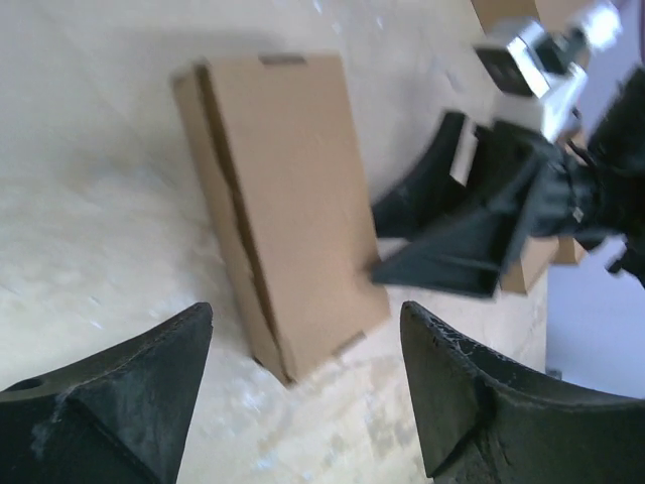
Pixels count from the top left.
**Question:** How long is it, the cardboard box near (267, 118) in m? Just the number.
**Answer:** 0.175

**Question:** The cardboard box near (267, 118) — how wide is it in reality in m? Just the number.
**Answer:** 0.099

